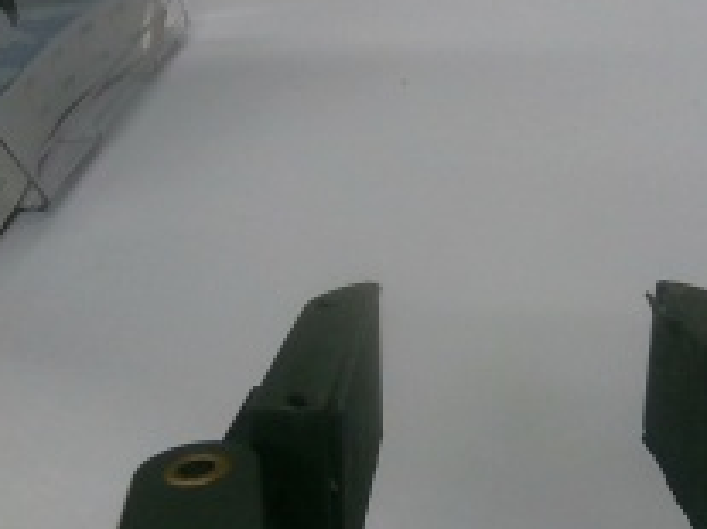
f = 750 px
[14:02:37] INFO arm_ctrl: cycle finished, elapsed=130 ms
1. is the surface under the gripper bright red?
white
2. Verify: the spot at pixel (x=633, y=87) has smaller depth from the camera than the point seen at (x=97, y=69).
Yes.
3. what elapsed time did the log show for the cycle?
130 ms
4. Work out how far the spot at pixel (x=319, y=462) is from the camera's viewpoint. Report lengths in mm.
76
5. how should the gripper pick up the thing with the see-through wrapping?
gently, so the plastic doesn't get crushed
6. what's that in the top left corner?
something in clear plastic packaging
